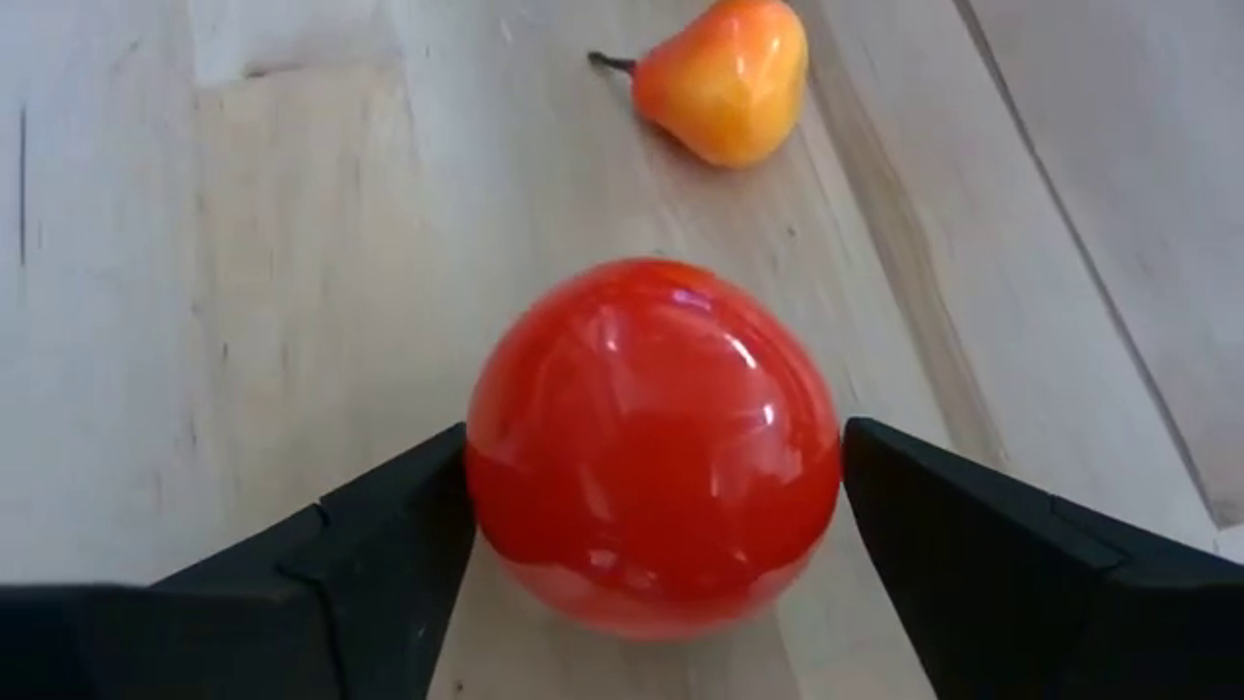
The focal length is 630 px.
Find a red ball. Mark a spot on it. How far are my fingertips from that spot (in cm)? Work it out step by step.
Where the fingertips would meet: at (677, 456), depth: about 10.9 cm
Red ball: at (652, 446), depth: about 7.6 cm
Forward = object depth - fingertip depth = 7.6 - 10.9 = -3.3 cm
Right of the fingertips: about -0.6 cm
Down from the fingertips: about -0.7 cm
Straight-line distance = sqrt(forward^2 + right^2 + down^2) = sqrt((-3.3)^2 + (-0.6)^2 + (-0.7)^2) = 3.4 cm
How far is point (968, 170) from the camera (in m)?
0.14
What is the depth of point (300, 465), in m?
0.12
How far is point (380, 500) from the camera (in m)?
0.07
